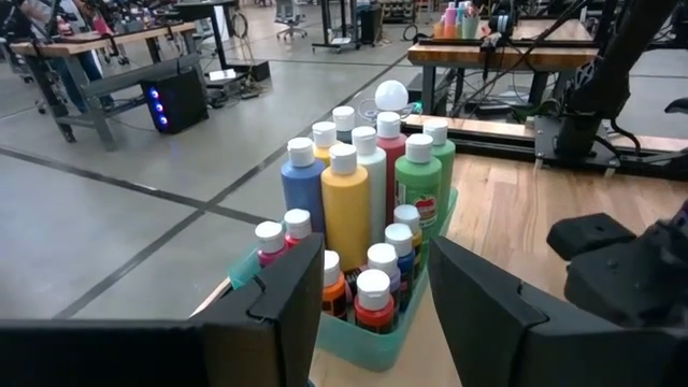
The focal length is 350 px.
1. How far is it from the fingertips to the green bottle at <419, 167>, in inches?
10.4 in
2. how far from the green tray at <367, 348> are the gripper tips right now
Report lengths in inches.
8.8 in
3. In which direction and by how much should the end effector translate sideways to align with the pink bottle at <269, 230>, in inches?
3.4 in to the left
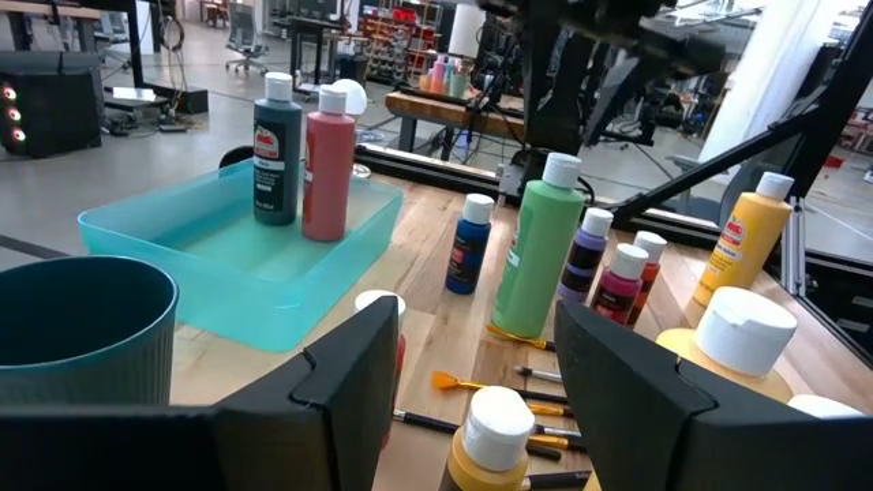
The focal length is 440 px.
4. How far is it from the fingertips to the dark bottle at <277, 111>, in inches?
16.8 in
5. how far from the green bottle at <553, 202> are the gripper tips right now
Report lengths in inches.
9.7 in
6. In which direction and by how much should the end effector translate sideways to align with the dark teal round cup, in inches?
7.3 in to the left
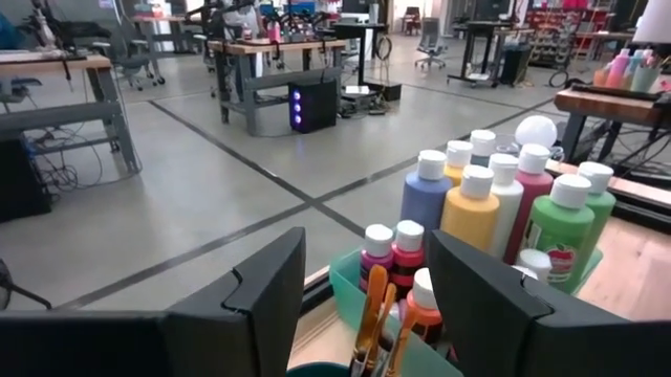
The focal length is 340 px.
7. How far is it from the fingertips to the thin paintbrush at <379, 272>, in inches?
3.5 in
